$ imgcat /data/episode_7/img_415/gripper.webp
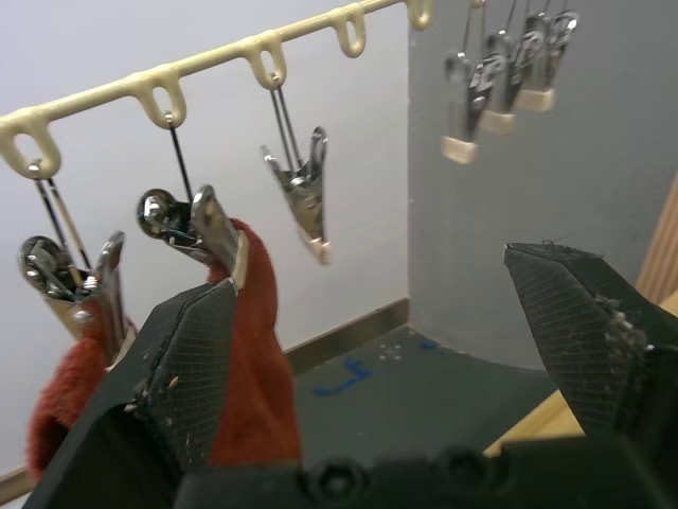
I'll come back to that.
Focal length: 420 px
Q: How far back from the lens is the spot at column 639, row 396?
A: 6.4 cm
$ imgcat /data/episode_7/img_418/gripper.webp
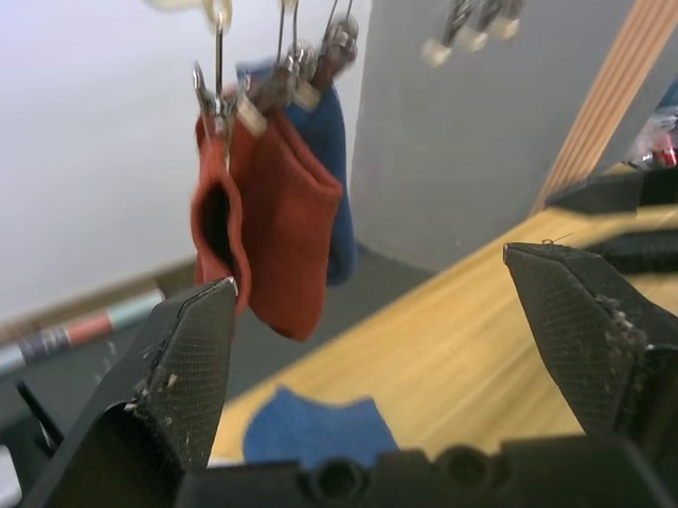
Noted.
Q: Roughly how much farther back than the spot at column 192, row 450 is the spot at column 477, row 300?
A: 32.5 cm
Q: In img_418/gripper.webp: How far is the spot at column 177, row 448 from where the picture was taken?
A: 6.8 cm
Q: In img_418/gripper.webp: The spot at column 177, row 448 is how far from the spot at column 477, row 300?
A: 36.4 cm
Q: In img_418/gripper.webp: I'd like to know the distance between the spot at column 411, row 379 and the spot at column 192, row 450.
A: 27.5 cm
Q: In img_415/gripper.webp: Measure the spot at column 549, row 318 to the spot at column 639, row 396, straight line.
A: 2.5 cm
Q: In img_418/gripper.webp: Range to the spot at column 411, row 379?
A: 32.9 cm
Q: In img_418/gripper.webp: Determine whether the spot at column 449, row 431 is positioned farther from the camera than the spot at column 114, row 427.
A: Yes
